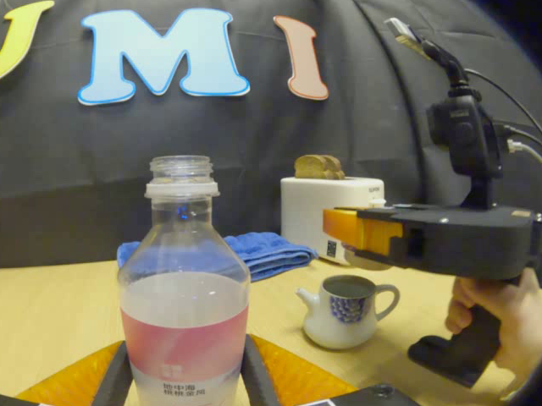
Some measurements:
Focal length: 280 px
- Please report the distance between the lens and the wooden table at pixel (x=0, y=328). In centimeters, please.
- It's about 17.7 cm away.
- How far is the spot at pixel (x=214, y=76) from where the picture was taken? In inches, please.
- Roughly 21.4 in from the viewpoint.
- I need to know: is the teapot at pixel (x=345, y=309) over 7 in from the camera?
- Yes
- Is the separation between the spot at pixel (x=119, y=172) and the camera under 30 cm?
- No
